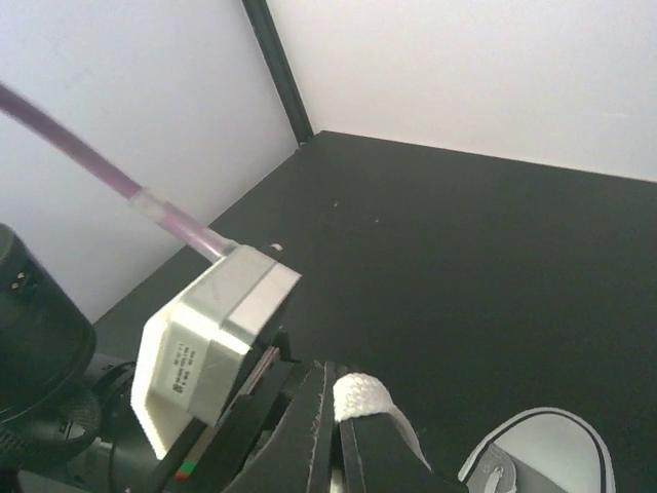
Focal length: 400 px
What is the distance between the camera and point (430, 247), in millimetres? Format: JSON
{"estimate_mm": 509}
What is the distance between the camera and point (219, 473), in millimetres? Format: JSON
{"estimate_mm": 125}
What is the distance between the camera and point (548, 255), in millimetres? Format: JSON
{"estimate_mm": 445}
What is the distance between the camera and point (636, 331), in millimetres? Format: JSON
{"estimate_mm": 360}
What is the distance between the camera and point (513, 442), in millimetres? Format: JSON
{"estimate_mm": 296}
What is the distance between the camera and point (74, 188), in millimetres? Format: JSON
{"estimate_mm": 602}
